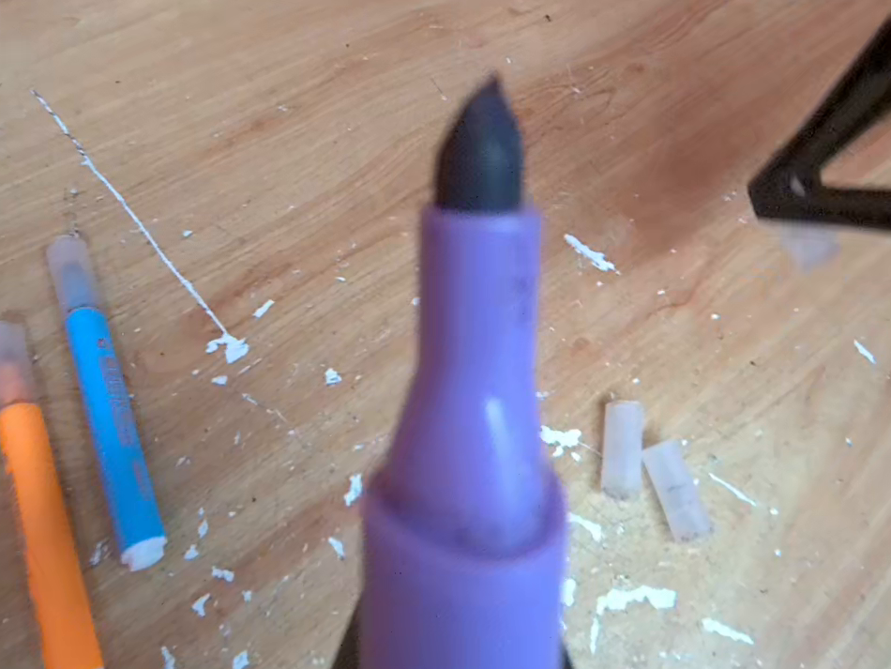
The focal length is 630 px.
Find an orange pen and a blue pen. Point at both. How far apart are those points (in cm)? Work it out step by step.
Orange pen: pixel (55, 567), depth ≈ 21.4 cm
Blue pen: pixel (67, 254), depth ≈ 27.3 cm
Gap in the image plane ≈ 10.3 cm
Depth gap = 27.3 - 21.4 = 5.9 cm
Distance = sqrt(gap in the image plane^2 + depth gap^2) = sqrt(10.3^2 + 5.9^2) = 11.9 cm
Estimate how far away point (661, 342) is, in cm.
29.7
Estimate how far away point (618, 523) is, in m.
0.256
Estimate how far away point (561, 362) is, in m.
0.287
